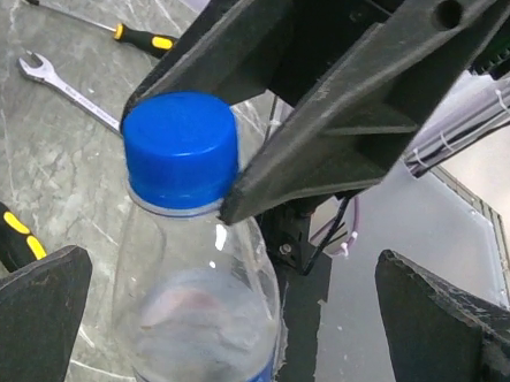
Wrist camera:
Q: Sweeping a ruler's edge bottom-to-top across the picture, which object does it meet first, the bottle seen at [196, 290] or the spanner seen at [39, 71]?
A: the bottle
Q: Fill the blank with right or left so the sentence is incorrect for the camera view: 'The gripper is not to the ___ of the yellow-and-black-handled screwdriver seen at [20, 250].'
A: right
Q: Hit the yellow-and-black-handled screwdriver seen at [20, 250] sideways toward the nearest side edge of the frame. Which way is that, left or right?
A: left
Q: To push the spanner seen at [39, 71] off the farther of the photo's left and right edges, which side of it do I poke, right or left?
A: left
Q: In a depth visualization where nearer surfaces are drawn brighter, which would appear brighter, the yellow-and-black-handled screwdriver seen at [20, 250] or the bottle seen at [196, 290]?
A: the bottle
